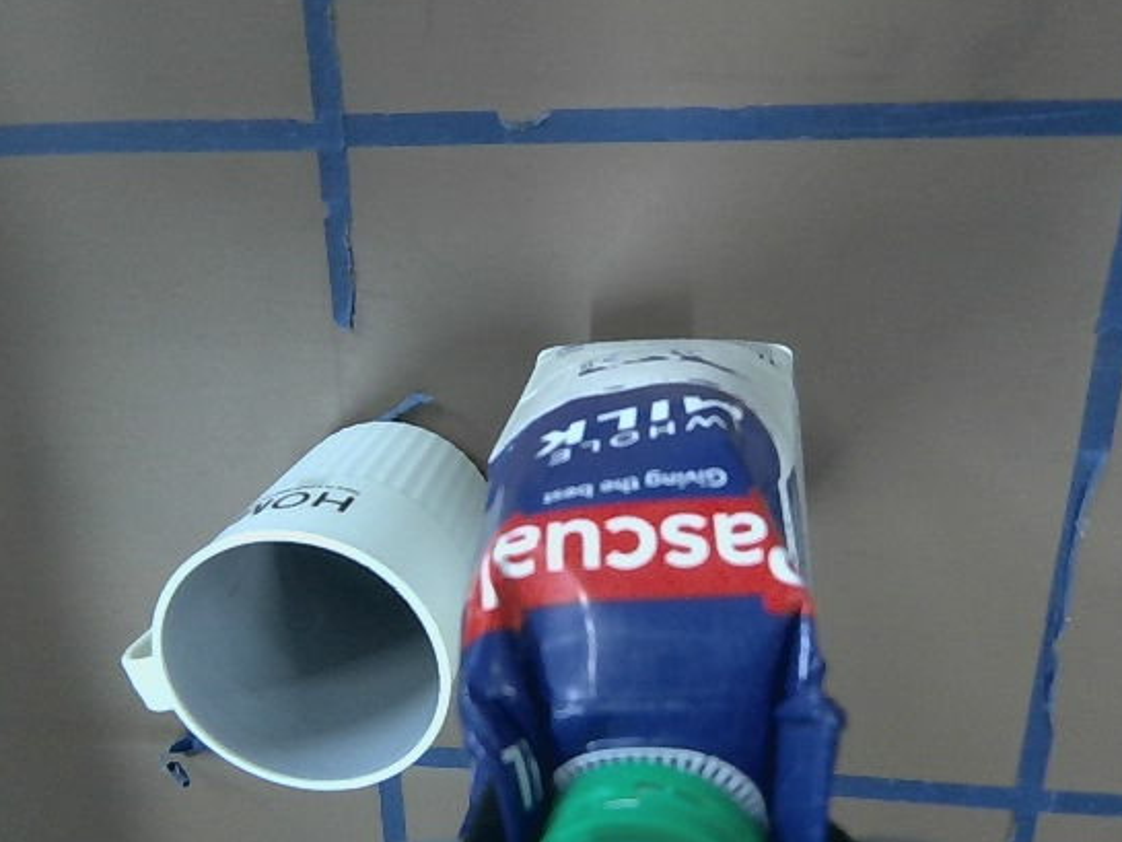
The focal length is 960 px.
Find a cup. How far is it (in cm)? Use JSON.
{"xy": [299, 645], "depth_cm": 32.0}
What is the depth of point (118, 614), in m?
0.382
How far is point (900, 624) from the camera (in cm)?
33.7
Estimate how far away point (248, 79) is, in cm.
30.2
